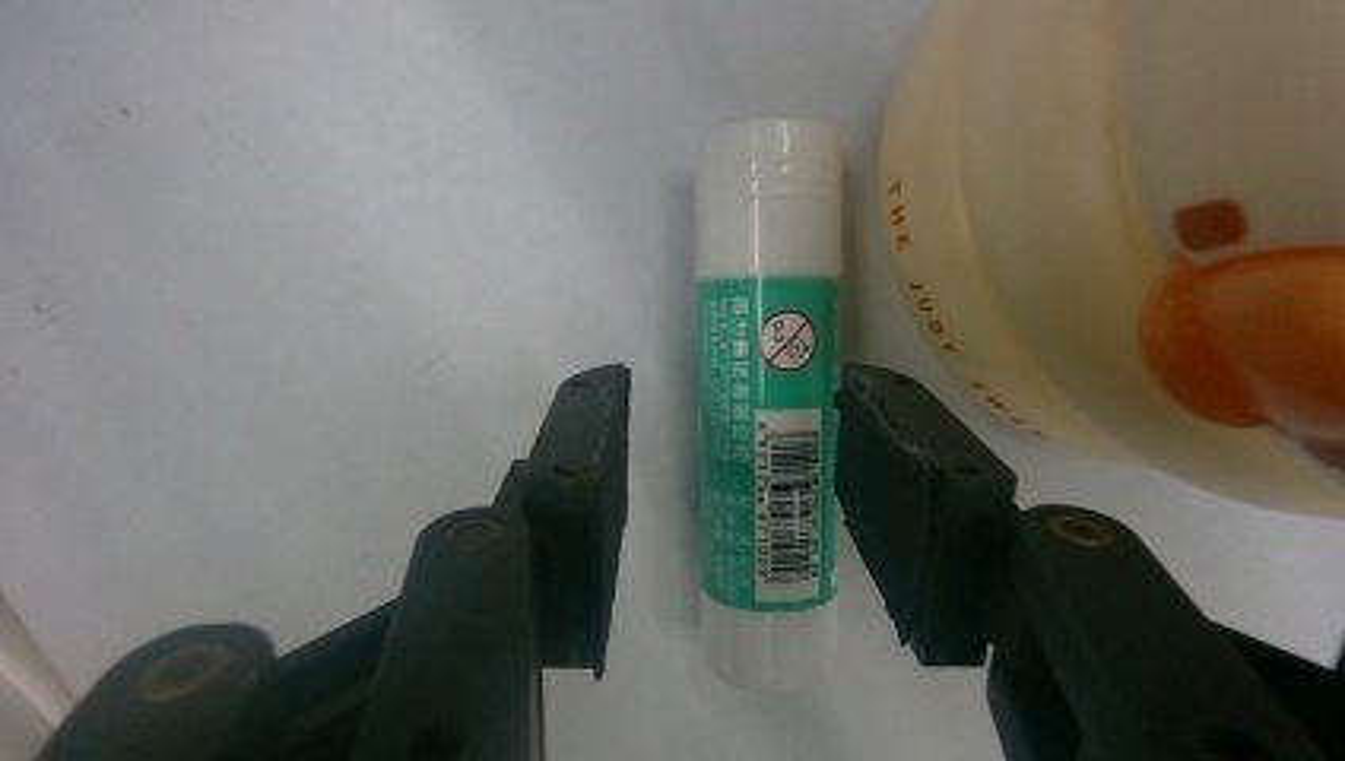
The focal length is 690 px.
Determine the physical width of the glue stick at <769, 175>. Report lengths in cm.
2.1 centimetres
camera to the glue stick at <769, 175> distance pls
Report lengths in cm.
11.0 centimetres
